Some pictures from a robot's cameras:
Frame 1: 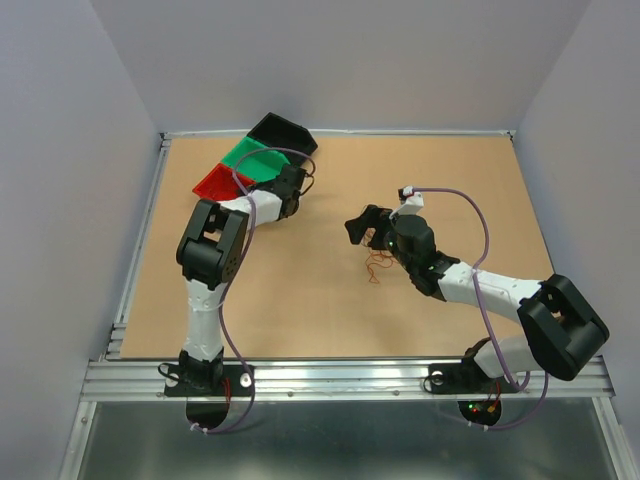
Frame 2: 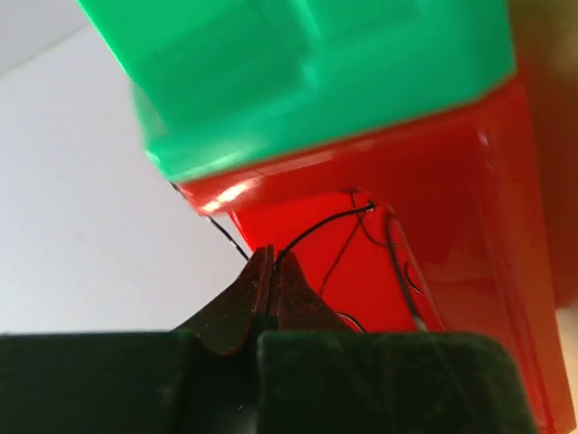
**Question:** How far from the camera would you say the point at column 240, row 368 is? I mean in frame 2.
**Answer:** 5.0 cm

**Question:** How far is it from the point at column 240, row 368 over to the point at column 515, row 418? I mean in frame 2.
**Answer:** 3.0 cm

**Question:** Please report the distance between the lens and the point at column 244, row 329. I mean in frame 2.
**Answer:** 7.7 cm

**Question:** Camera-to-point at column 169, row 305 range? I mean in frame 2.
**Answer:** 44.3 cm

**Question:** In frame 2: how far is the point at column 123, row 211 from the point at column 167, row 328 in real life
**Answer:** 13.4 cm

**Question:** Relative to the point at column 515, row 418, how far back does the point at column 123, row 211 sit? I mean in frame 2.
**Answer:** 41.4 cm

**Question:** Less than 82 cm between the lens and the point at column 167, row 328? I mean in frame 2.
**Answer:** Yes

